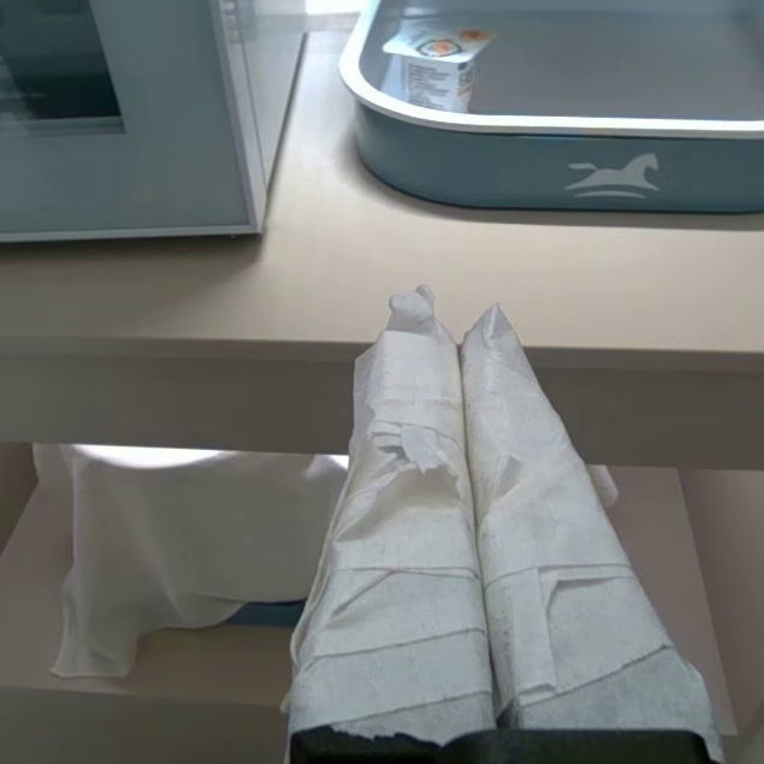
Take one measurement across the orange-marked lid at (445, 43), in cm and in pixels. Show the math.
True size ≈ 6.2 cm
Edges: (392, 39), (483, 47)
Size in the image = √((483 - 392)² + (47 - 39)²) = 91 px
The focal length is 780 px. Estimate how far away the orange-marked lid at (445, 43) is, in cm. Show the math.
Depth = focal length × true size / size in the image = 780 × 6.2 / 91 = 53.1 cm
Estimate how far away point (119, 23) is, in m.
0.373
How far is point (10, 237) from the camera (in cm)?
46.0
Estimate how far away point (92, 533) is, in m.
0.740
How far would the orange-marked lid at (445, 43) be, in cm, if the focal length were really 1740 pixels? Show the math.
Depth = focal length × true size / size in the image = 1740 × 6.2 / 91 = 118.5 cm
